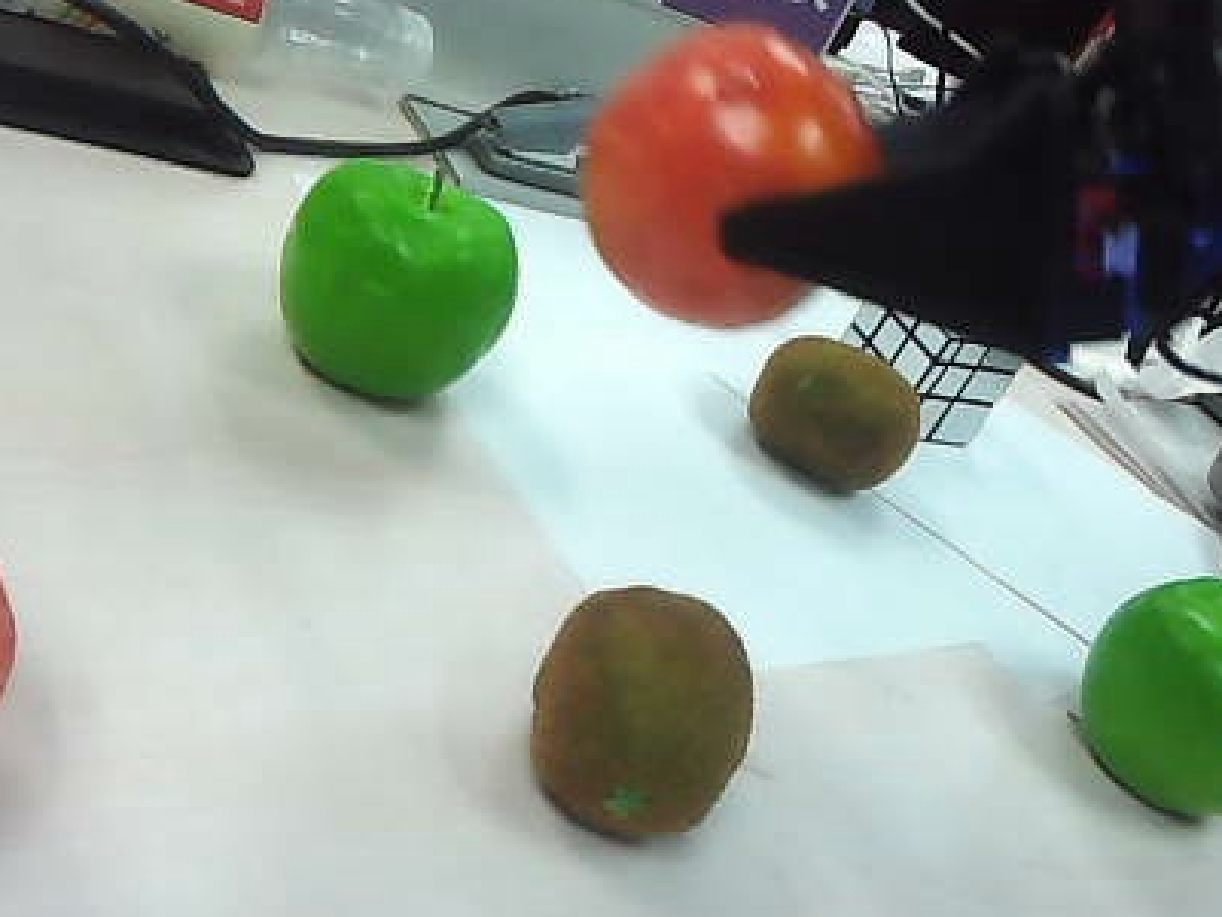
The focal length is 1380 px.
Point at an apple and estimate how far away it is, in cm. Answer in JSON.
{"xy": [400, 266], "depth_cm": 44.1}
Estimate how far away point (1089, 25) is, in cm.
108.9
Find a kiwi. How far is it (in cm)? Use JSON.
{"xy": [644, 696], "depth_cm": 34.3}
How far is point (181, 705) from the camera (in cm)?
33.2
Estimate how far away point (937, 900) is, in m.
0.401
